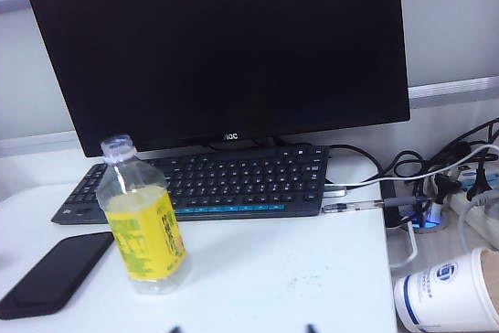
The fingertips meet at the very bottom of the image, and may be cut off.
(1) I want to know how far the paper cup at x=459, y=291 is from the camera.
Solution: ~14.3 in
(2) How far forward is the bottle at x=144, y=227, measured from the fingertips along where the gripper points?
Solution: ~10.4 in
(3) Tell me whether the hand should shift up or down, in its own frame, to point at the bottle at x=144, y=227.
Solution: Down
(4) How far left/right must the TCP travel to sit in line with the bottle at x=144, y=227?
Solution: Left by 5.5 in
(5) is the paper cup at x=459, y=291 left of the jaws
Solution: Nope
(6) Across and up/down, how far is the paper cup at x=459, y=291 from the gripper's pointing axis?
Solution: Right by 6.1 in / down by 7.9 in
